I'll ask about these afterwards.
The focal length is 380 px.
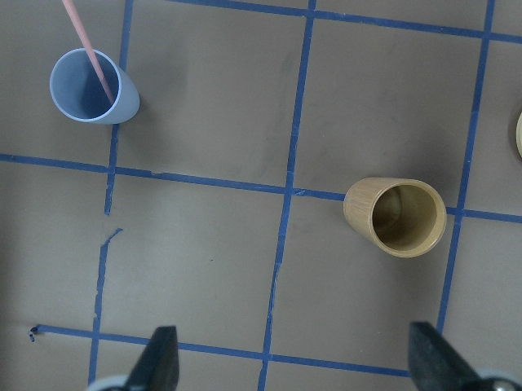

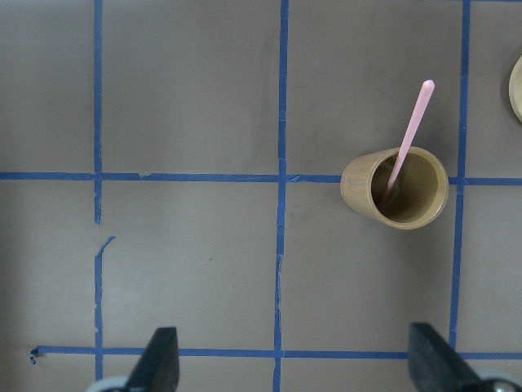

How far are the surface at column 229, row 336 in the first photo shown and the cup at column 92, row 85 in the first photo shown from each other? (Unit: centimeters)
38.5 centimeters
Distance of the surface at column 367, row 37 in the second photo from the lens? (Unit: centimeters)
49.2 centimeters
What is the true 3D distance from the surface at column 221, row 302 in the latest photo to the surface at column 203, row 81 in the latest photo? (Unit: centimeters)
29.5 centimeters
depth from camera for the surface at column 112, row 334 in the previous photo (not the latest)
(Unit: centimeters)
54.3 centimeters
